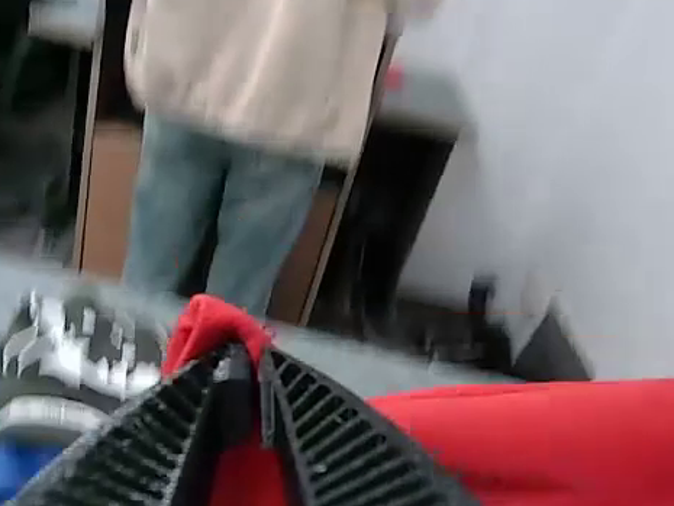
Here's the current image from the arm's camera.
Can you tell how far the plain white wall @ (613, 116) is from the camera?
~1.60 m

Measure the straight-line distance from the surface at (638, 7) to the surface at (29, 129).
~1.68 m

